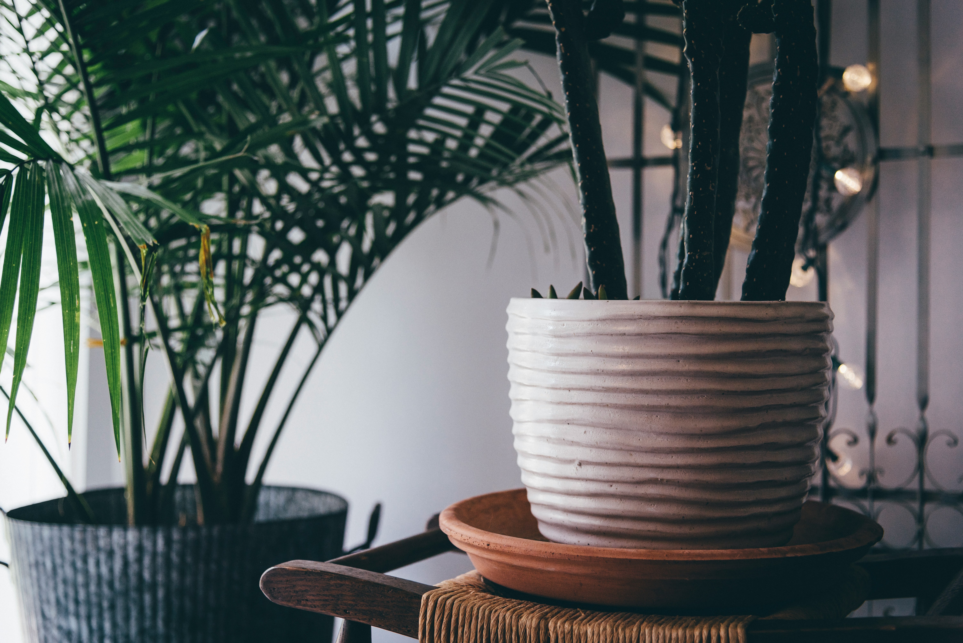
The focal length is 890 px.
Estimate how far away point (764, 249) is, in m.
0.661
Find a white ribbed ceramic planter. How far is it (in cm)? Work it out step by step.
Pixel: (666, 417)
Edge pixels: (513, 417), (822, 417)
Size in pixels = 822 - 513 = 309 px
Physical size ~ 21.0 cm
Distance from the camera = focal length * physical size / size in pixels = 890 * 21.0 / 309 = 60.5 cm
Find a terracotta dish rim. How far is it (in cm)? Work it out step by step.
Pixel: (584, 553)
Edge pixels: (442, 530), (881, 538)
Size in pixels = sqrt((881 - 442)**2 + (538 - 530)**2) = 439 px
Physical size ~ 29.1 cm
Distance from the camera = focal length * physical size / size in pixels = 890 * 29.1 / 439 = 59.0 cm
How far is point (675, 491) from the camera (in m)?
0.597
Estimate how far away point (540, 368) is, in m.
0.637
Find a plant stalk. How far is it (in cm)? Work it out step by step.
Pixel: (730, 135)
Edge pixels: (714, 291), (734, 12)
Size in pixels = sqrt((734 - 714)**2 + (291 - 12)**2) = 280 px
Physical size ~ 22.5 cm
Distance from the camera = focal length * physical size / size in pixels = 890 * 22.5 / 280 = 71.5 cm
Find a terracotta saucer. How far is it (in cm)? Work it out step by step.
Pixel: (655, 570)
Edge pixels: (451, 539), (863, 554)
Size in pixels = sqrt((863 - 451)**2 + (554 - 539)**2) = 412 px
Physical size ~ 27.1 cm
Distance from the camera = focal length * physical size / size in pixels = 890 * 27.1 / 412 = 58.5 cm
